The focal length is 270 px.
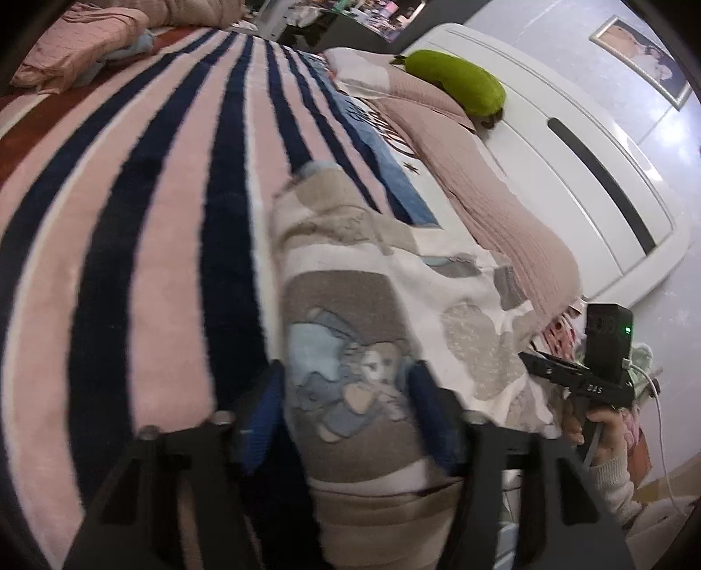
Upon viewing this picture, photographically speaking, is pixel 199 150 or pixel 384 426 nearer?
pixel 384 426

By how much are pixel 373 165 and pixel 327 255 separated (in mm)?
282

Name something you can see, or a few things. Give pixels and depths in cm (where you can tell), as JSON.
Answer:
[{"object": "pink pillow", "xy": [482, 184], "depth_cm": 45.8}, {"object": "white headboard", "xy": [570, 145]}, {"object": "pants", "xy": [351, 333], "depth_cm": 10.7}, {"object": "green plush", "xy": [456, 83], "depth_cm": 59.9}]

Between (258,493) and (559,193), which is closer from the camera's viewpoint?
(258,493)

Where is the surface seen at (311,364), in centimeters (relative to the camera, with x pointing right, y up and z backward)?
(-1.4, -2.6, -9.9)

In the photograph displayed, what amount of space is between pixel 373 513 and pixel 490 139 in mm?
1040

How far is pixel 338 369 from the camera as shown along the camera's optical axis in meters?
0.10

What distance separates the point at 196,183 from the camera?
15.1 cm

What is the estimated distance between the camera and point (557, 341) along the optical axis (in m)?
0.41

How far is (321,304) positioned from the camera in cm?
11.3

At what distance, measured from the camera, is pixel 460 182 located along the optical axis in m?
0.45

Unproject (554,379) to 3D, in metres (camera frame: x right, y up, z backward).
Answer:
(0.206, -0.084, -0.200)

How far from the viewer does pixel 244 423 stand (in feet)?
0.23

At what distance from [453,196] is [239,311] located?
0.45 metres

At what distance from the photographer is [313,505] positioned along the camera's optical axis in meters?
0.09

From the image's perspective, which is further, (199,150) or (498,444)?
(199,150)

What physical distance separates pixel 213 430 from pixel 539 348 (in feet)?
1.45

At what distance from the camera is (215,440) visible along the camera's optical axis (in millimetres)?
61
